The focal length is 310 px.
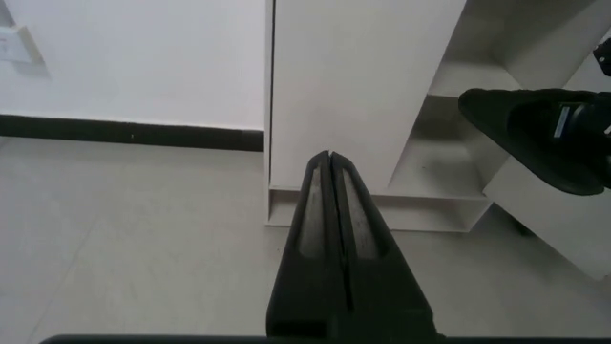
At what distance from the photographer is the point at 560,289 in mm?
572

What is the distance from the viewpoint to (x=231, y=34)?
55.1 centimetres

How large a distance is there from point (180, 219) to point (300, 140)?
28.9 centimetres

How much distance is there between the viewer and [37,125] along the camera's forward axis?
643 millimetres

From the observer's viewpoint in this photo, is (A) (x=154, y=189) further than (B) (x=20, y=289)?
Yes

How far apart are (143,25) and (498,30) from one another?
61.9 centimetres

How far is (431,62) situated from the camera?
37.7 centimetres

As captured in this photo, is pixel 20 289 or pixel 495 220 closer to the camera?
pixel 20 289

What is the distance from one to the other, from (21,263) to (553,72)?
84.7 cm

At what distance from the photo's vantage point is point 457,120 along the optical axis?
2.117 ft

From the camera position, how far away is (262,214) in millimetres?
607

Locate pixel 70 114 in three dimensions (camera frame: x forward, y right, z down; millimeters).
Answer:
(637, -476, -128)

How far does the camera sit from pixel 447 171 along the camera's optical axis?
57.1 cm

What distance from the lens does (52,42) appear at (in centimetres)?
55.0

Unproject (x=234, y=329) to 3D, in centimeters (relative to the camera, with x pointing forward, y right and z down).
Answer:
(46.0, -10.0, 22.6)

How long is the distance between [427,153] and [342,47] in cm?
32.3

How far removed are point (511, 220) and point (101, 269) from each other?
31.36 inches

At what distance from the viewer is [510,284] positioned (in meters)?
0.568

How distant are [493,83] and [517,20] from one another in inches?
4.52

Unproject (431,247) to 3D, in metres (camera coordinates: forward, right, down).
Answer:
(0.604, 0.252, 0.140)

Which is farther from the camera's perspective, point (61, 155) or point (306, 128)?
point (61, 155)
